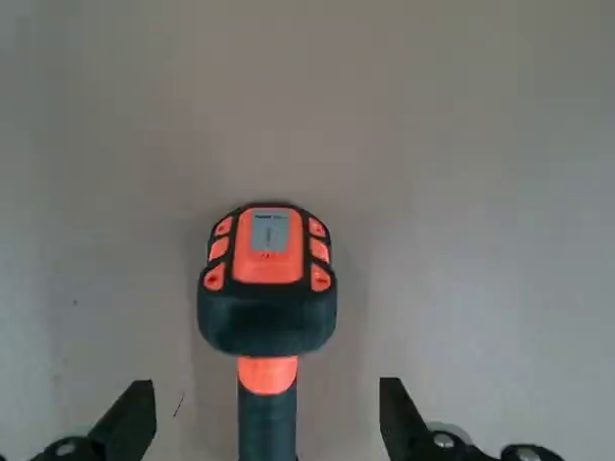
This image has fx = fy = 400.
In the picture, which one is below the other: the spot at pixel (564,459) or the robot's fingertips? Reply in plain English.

In the picture, the spot at pixel (564,459) is below the robot's fingertips.

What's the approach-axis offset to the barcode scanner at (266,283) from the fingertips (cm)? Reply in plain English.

The gripper's remaining advance to be level with the barcode scanner is 3.0 cm.

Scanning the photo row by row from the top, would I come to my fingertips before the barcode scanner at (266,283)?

No.

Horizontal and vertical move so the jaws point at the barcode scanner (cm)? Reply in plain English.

The end effector points straight at the barcode scanner after shifting 0.3 cm to the left and 3.4 cm up.

